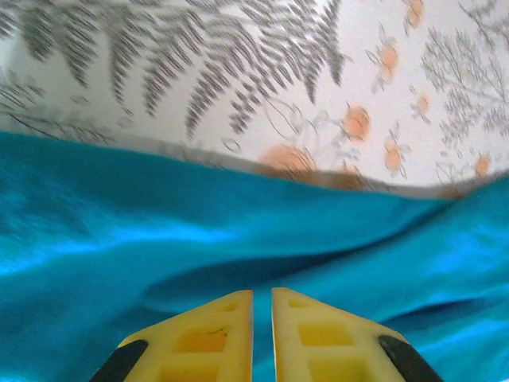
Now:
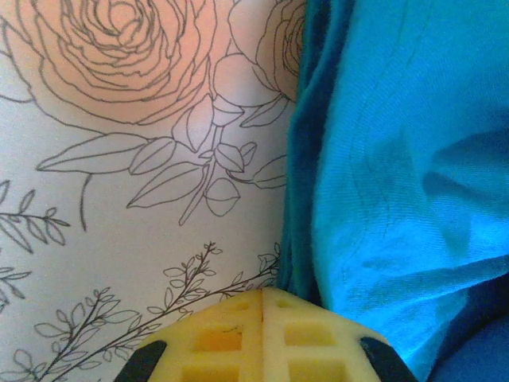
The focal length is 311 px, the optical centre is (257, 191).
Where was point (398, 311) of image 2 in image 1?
hidden
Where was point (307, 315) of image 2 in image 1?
moved
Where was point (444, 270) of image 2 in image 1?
[411, 308]
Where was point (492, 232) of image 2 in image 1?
[439, 288]
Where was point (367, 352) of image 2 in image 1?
on the gripper
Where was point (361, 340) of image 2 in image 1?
on the gripper
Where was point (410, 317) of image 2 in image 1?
hidden
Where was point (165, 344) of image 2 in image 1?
on the gripper
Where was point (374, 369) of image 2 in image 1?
on the gripper
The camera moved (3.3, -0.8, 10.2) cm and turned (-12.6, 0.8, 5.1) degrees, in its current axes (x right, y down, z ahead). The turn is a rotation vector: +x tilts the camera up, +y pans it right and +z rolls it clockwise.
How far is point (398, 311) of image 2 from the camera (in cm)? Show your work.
In image 1: hidden, so can't triangulate
Estimated depth ≈ 12.3 cm
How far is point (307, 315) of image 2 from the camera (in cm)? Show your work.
In image 1: it moved, so can't triangulate
Estimated depth ≈ 7.3 cm
